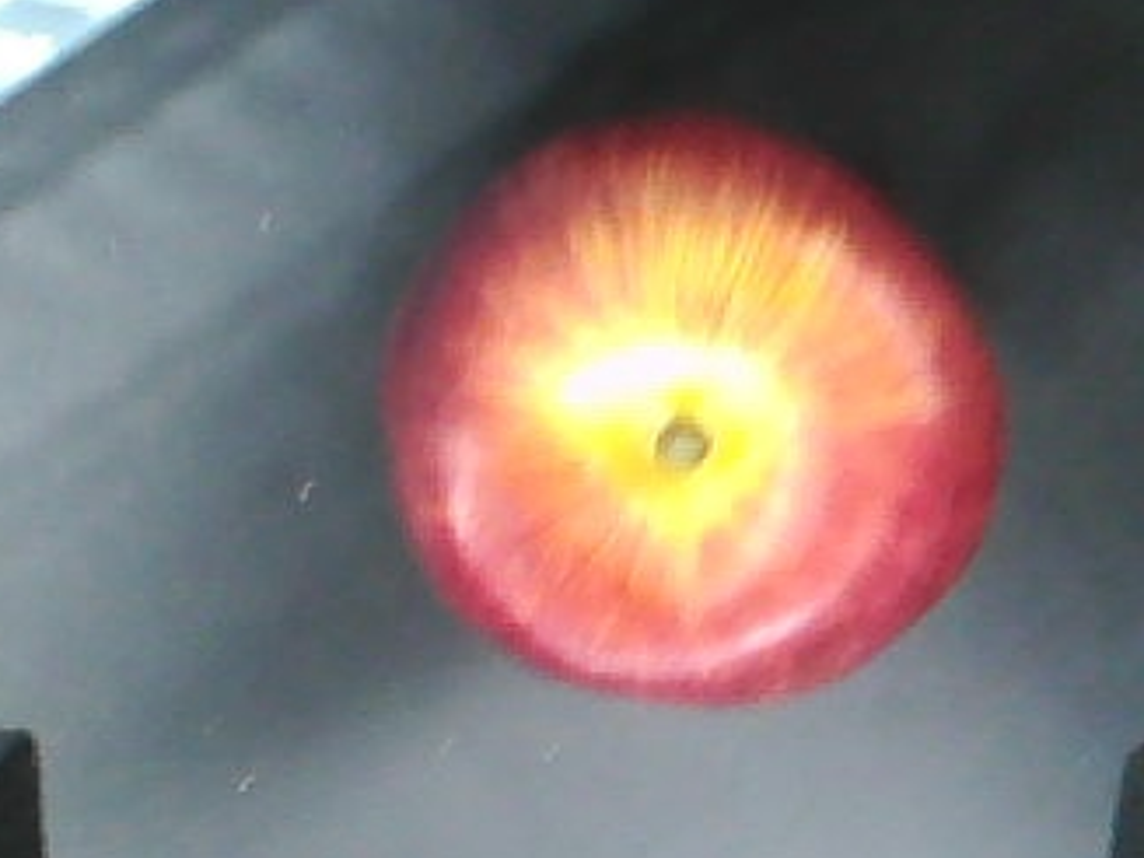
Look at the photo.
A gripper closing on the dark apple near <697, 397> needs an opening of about 0.076 metres.
